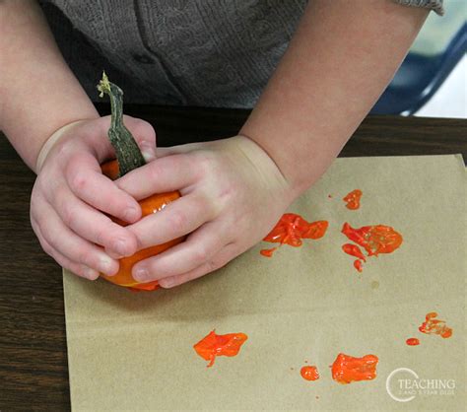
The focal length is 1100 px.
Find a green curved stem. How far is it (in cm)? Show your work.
Location: (120, 130)
Edge pixels: (104, 72), (131, 170)
Apparent size = √((131 - 104)² + (170 - 72)²) = 102 px
True size ≈ 5.6 cm
Distance = focal length · true size / apparent size = 1100 · 5.6 / 102 = 60.4 cm
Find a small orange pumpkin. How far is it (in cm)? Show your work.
Location: (148, 251)
Edge pixels: (116, 161), (138, 290)
Apparent size = √((138 - 116)² + (290 - 161)²) = 131 px
True size ≈ 7.5 cm
Distance = focal length · true size / apparent size = 1100 · 7.5 / 131 = 63.0 cm
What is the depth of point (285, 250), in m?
0.690
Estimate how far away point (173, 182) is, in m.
0.629
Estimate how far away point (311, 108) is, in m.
0.677
